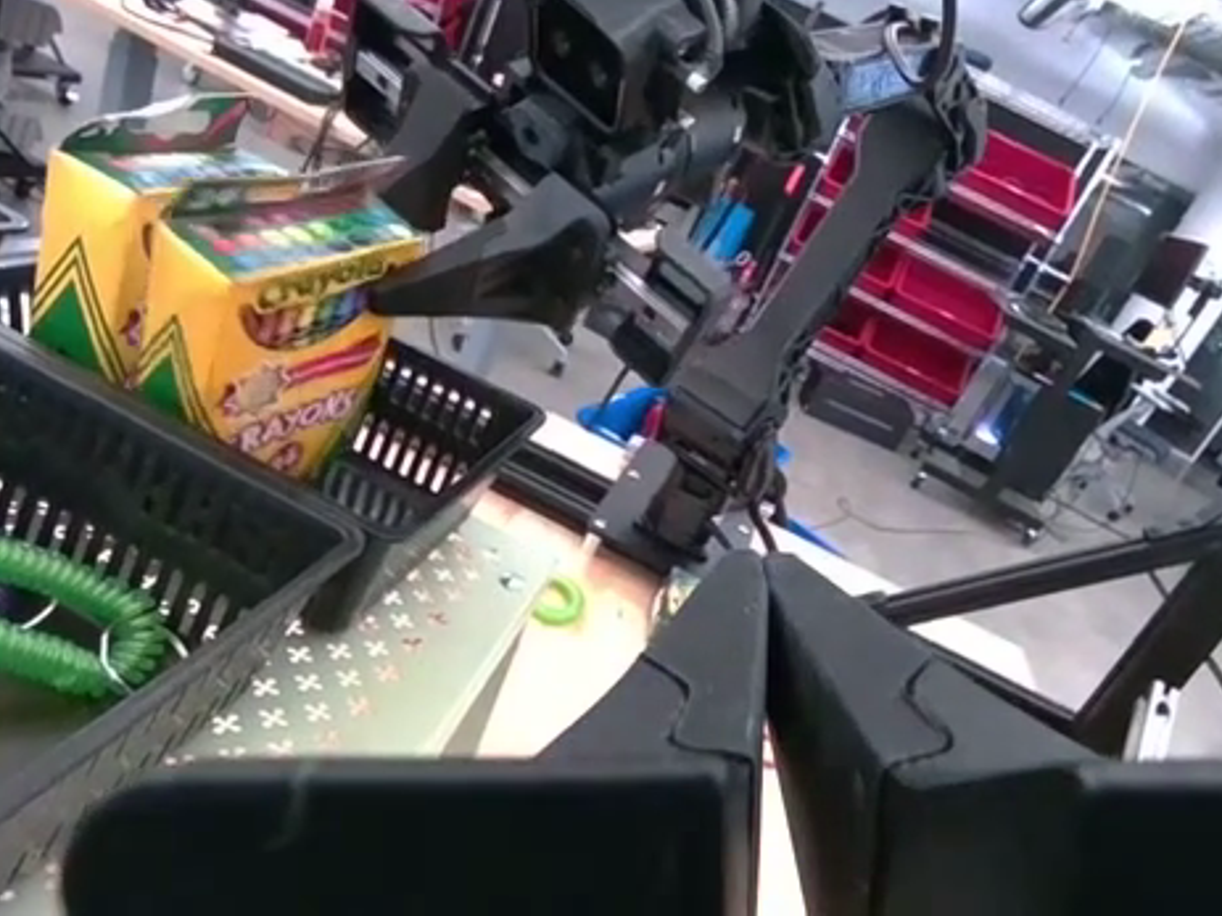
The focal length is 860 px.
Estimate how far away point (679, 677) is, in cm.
7.1
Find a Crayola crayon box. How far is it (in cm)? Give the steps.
Position in the image: (270, 244)
Endpoints: (150, 245), (383, 332)
Span in pixels = sqrt((383 - 150)**2 + (332 - 245)**2) = 249 px
Real span ~ 7.7 cm
Depth = focal length * real span / span in pixels = 860 * 7.7 / 249 = 26.6 cm
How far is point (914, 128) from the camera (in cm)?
59.4
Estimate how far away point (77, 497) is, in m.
0.229
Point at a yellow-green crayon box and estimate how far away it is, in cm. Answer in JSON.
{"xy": [130, 159], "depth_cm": 24.0}
